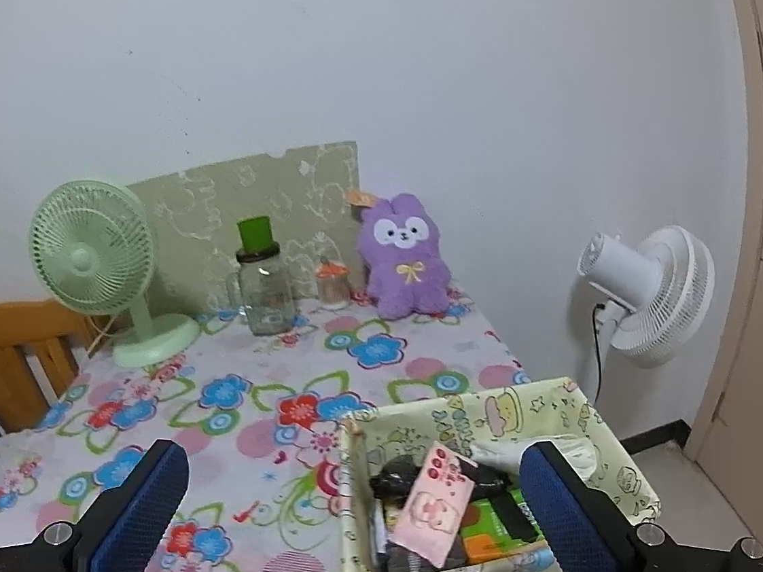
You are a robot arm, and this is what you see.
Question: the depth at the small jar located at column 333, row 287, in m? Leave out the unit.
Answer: 0.716

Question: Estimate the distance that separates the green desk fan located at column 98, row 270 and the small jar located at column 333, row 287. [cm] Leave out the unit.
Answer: 38.5

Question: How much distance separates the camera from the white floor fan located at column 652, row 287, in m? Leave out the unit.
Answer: 0.623

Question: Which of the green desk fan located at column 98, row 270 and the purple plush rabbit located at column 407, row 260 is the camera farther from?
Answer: purple plush rabbit

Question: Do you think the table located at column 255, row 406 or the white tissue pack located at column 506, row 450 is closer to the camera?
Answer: white tissue pack

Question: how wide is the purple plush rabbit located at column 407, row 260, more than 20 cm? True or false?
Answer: false

